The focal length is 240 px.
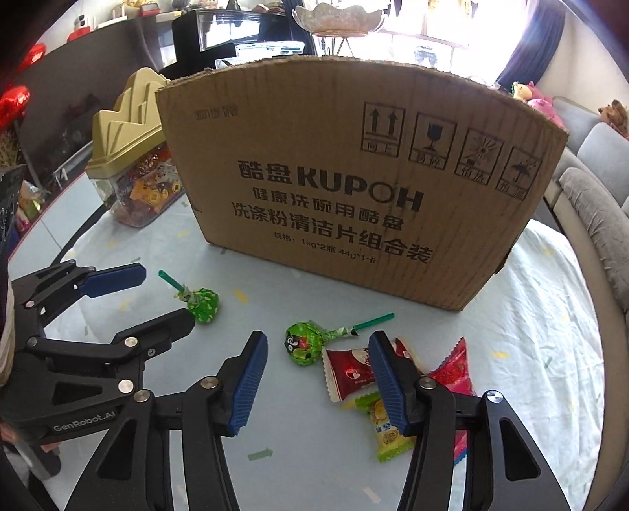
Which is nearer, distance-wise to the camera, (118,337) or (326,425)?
(118,337)

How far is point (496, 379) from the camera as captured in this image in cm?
12.7

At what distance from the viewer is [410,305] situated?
0.171m

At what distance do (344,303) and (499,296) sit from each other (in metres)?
0.142

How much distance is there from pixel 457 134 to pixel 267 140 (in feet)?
0.290

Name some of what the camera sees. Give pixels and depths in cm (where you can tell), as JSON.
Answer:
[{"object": "green lollipop", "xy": [203, 305], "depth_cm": 15.4}, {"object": "brown cardboard box", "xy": [354, 188], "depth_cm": 11.4}, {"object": "red snack packet", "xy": [349, 371], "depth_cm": 12.7}, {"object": "pink-red packet", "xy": [456, 373], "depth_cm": 10.4}, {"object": "yellow-green candy", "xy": [387, 428]}, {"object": "gold stepped lid", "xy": [128, 131]}]

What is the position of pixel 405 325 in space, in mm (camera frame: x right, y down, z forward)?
(62, 39, 161)

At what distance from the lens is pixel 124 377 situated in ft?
0.227

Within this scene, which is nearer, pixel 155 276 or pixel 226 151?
pixel 226 151

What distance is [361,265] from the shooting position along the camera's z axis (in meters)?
0.159

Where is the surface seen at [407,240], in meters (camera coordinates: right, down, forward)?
(0.050, -0.017, 0.127)

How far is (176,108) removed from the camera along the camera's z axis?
0.103 metres

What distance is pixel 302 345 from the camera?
0.437ft

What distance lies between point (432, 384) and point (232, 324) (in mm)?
138

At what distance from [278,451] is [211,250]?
17.5 cm

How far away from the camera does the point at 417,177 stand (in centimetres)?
9.6

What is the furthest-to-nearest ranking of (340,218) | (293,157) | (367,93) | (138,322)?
(138,322) → (340,218) → (293,157) → (367,93)

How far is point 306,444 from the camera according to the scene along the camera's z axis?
114mm
